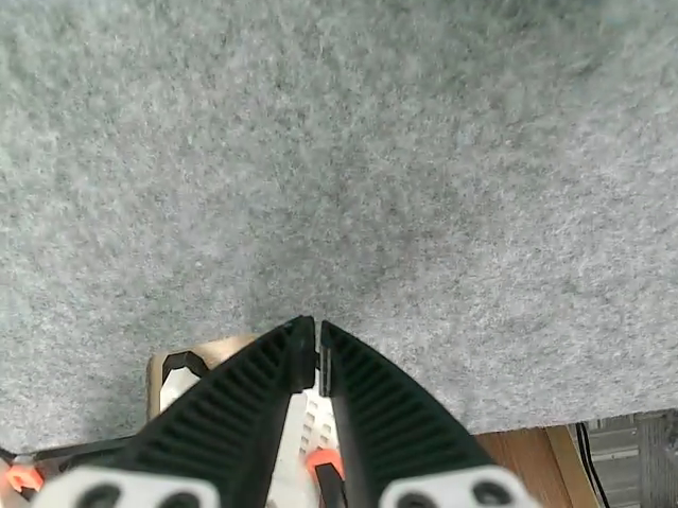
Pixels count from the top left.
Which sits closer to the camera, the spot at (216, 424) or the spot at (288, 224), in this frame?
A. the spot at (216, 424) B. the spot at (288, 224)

A

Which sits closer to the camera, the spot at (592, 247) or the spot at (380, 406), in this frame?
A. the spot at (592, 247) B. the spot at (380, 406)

B

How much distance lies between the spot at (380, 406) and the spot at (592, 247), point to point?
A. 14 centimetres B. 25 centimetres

A

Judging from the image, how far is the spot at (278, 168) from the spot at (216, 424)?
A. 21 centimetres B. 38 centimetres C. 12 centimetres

C

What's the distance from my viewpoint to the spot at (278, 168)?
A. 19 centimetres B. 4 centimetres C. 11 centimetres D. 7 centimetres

A

